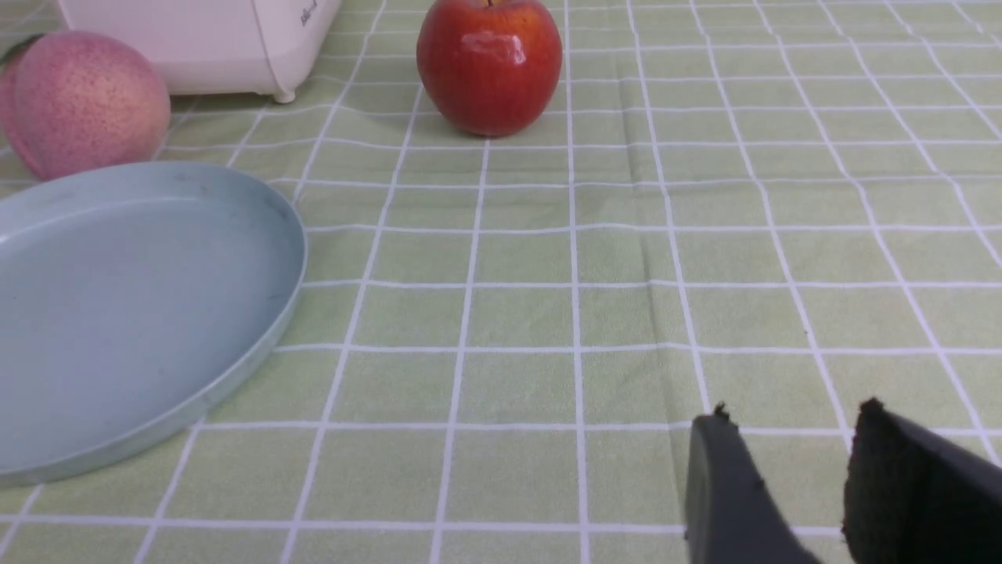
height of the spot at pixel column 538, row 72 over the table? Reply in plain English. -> Measured up from the table, the spot at pixel column 538, row 72 is at 4.2 centimeters.
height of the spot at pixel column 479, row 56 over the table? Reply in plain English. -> The spot at pixel column 479, row 56 is 5.5 centimeters above the table.
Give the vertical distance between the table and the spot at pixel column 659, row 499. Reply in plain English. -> Relative to the table, the height of the spot at pixel column 659, row 499 is 0.0 centimeters.
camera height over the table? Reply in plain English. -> The lens's height over the table is 21.4 centimeters.
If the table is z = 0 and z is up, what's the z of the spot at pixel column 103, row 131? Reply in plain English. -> Relative to the table, the height of the spot at pixel column 103, row 131 is 4.0 centimeters.
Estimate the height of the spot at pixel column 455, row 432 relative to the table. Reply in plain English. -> Measured up from the table, the spot at pixel column 455, row 432 is at 0.0 centimeters.
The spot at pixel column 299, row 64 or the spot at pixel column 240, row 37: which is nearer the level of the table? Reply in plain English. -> Of the spot at pixel column 299, row 64 and the spot at pixel column 240, row 37, the spot at pixel column 299, row 64 is lower.
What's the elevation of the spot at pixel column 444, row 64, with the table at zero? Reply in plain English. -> Measured up from the table, the spot at pixel column 444, row 64 is at 4.8 centimeters.
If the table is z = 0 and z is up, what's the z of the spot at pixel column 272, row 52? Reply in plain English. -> Measured up from the table, the spot at pixel column 272, row 52 is at 4.5 centimeters.
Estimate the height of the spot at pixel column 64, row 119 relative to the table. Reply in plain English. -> Measured up from the table, the spot at pixel column 64, row 119 is at 5.0 centimeters.
